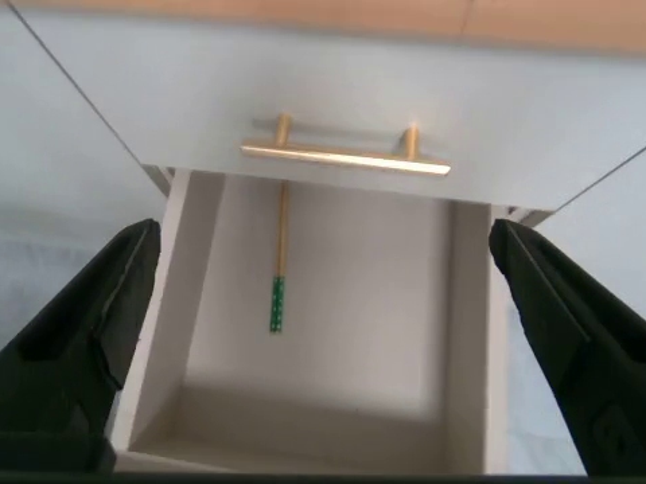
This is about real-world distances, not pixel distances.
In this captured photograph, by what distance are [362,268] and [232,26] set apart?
0.38 meters

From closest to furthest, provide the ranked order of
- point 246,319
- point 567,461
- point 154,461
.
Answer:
point 154,461, point 246,319, point 567,461

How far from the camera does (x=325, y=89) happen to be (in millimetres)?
277

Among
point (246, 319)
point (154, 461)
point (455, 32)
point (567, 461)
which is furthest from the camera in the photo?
point (567, 461)

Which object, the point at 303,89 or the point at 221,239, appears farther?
the point at 221,239

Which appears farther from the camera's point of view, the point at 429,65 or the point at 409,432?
the point at 409,432

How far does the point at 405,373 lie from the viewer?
531 millimetres

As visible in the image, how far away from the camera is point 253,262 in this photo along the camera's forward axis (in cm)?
56.1

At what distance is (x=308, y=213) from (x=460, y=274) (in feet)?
0.67

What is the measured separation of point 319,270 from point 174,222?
8.05 inches

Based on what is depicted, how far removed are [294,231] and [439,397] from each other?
0.876ft

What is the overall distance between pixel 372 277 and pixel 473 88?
1.083ft

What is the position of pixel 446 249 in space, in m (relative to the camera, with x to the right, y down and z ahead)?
(0.156, 0.010, 0.574)

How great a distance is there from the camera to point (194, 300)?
1.712 feet

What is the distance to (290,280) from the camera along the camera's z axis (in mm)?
557

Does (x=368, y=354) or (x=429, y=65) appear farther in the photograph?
(x=368, y=354)

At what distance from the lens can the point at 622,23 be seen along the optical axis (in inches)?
8.30

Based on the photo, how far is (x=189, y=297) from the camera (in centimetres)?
50.0

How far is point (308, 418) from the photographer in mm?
518

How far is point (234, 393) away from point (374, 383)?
6.62 inches

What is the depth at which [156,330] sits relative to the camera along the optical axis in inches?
15.83

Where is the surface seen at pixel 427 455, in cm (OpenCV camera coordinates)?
(11.9, 24.6, 51.2)

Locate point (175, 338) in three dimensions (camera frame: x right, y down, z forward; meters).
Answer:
(-0.161, 0.105, 0.467)
